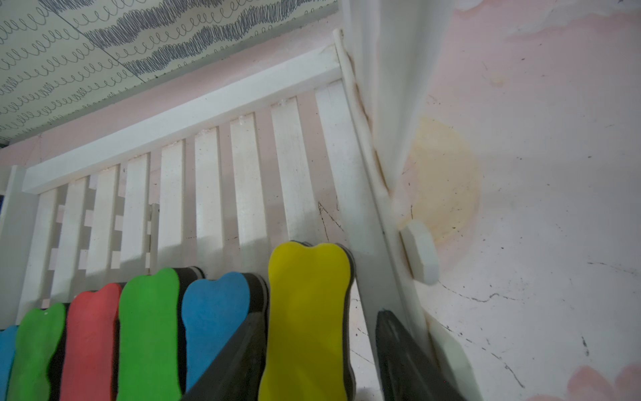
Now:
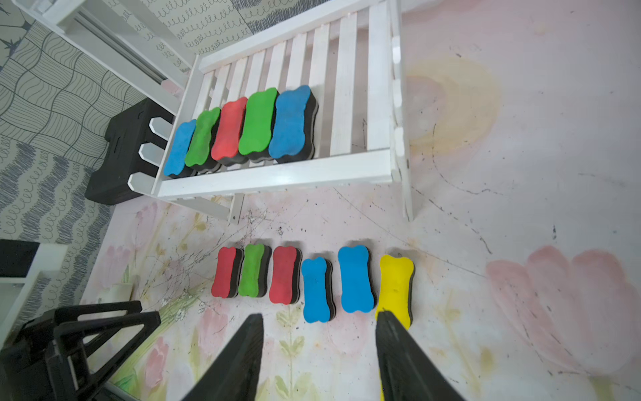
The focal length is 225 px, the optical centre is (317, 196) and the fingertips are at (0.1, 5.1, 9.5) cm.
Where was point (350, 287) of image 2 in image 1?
out of view
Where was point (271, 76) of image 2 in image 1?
[166, 211]
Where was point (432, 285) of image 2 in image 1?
out of view
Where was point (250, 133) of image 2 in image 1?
[134, 390]
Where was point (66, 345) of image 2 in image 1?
out of view
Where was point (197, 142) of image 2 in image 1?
[21, 397]
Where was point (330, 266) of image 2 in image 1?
out of view
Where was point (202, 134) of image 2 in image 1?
[30, 378]
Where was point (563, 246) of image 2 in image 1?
[600, 364]
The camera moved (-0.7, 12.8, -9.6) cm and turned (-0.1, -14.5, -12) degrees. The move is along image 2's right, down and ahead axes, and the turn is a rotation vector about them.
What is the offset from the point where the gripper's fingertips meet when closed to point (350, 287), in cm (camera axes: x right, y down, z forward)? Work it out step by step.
In image 1: out of view, so can't triangulate
Depth ≈ 26.7 cm
Right of the camera ≈ 4.0 cm
Down from the camera ≈ 10.1 cm
Offset = (right, down, depth) − fingertips = (4.0, 10.1, 26.7) − (0.1, 5.1, 9.5) = (3.9, 5.0, 17.2) cm
Is that point where the fingertips would close? no
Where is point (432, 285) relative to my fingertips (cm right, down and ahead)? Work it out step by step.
In image 1: out of view, so can't triangulate
Depth ≈ 25.0 cm
Right of the camera ≈ 12.9 cm
Down from the camera ≈ 9.3 cm
Offset = (right, down, depth) − fingertips = (12.9, 9.3, 25.0) − (0.1, 5.1, 9.5) = (12.8, 4.2, 15.5) cm
Is that point where the fingertips would close? no
